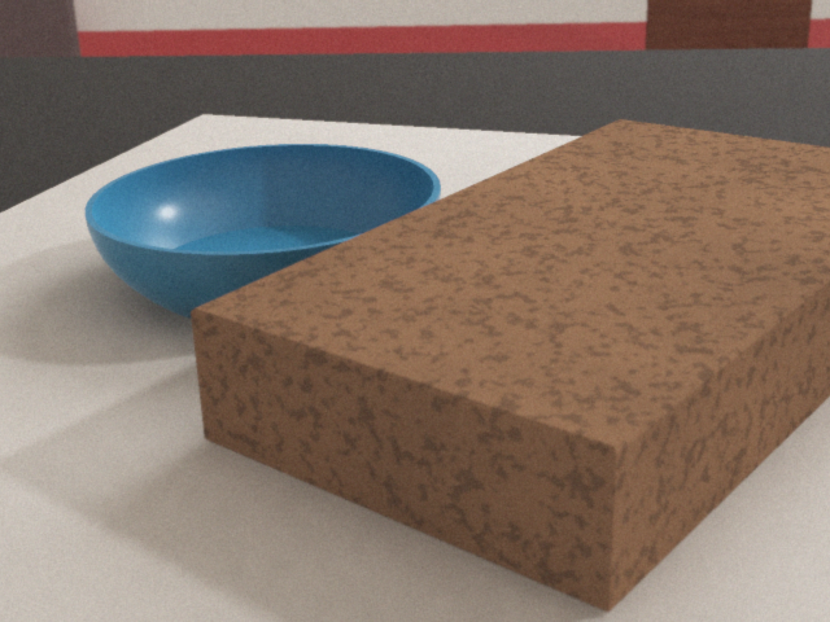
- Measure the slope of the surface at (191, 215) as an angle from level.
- 51°
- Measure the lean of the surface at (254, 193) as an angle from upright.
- 33°
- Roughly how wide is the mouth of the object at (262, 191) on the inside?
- 4 inches
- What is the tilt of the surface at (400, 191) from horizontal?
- 68°
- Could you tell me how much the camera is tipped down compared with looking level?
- 23°
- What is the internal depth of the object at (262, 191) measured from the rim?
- 1 inch
